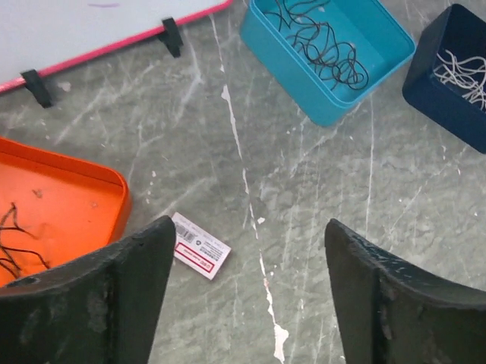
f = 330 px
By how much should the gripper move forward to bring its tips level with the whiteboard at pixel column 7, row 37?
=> 21 centimeters.
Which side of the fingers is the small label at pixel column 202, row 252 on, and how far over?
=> Left: 6 centimeters.
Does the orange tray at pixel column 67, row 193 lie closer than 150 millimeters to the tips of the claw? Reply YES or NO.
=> NO.
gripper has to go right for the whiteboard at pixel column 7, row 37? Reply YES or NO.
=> NO.
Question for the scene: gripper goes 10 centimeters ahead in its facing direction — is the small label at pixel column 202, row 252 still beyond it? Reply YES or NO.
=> NO.
